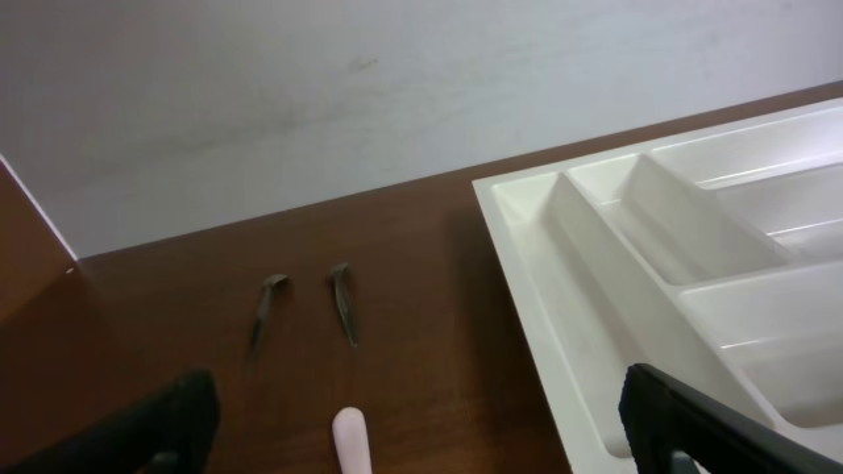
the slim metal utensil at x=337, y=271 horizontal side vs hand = left
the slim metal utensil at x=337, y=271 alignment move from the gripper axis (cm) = 9 to the left, 16 down
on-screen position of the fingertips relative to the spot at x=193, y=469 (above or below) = above
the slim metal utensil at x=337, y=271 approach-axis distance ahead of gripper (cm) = 32
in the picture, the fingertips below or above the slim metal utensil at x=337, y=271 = below
